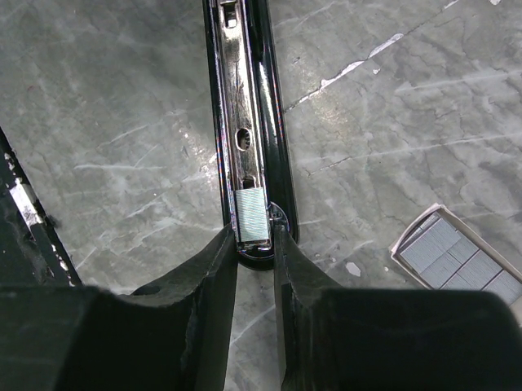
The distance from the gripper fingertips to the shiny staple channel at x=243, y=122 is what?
5.2 centimetres
